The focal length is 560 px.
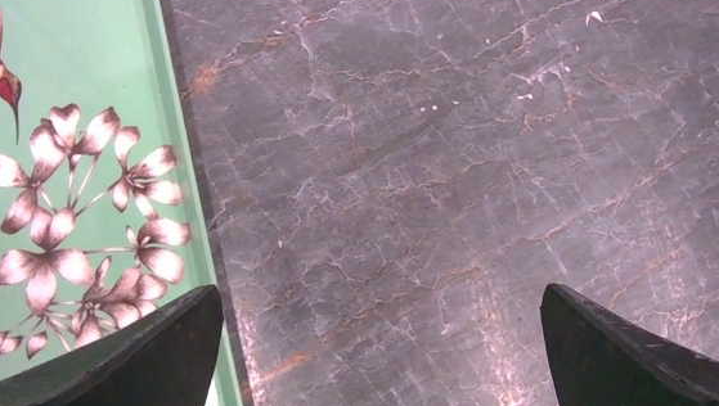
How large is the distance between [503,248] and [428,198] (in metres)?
0.054

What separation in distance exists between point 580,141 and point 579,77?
0.135ft

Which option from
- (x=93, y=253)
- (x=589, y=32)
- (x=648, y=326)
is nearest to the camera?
(x=93, y=253)

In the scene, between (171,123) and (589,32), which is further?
(589,32)

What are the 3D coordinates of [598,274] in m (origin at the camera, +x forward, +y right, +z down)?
(0.328, 0.145, 0.043)

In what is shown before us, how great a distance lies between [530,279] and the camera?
1.065 feet

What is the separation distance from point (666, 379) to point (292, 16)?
30.3 cm

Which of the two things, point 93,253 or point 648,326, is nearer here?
point 93,253

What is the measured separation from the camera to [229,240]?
315 mm

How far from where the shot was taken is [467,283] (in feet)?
1.055

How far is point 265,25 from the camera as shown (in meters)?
0.335

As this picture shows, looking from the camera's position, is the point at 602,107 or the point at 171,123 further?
the point at 602,107

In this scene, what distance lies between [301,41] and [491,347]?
0.211m

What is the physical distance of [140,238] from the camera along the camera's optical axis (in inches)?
12.09

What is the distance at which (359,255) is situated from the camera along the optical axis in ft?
1.047

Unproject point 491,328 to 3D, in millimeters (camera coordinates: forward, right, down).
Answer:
(319, 78, 73)

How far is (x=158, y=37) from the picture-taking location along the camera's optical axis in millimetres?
314

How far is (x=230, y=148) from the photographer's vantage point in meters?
0.323

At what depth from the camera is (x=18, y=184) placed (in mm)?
307

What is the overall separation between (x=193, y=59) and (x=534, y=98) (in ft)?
0.669

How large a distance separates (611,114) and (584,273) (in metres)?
0.101

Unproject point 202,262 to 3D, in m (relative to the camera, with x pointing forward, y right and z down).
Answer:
(0.304, -0.084, 0.033)

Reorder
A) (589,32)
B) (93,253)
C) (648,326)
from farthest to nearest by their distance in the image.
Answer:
(589,32), (648,326), (93,253)
